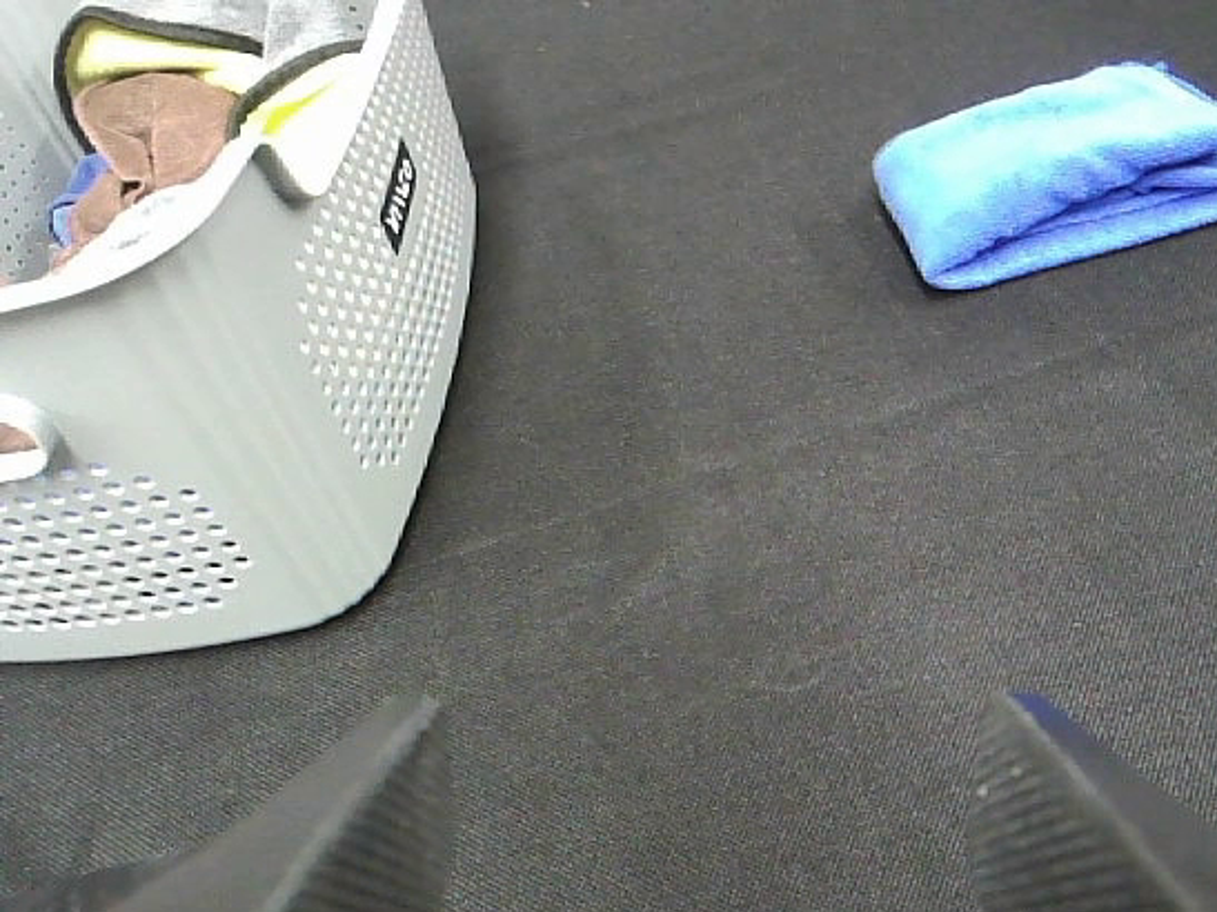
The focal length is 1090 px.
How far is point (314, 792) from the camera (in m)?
0.093
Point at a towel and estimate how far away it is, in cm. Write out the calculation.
Location: (1071, 172)
Edge pixels: (1046, 85), (1097, 255)
Size in pixels = sqrt((1097 - 1046)^2 + (255 - 85)^2) = 177 px
True size: about 8.6 cm
Depth = focal length * true size / size in pixels = 1090 * 8.6 / 177 = 53.0 cm
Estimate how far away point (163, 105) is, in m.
0.600
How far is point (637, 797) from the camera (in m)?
0.391
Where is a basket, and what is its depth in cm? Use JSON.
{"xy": [288, 423], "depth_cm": 38.7}
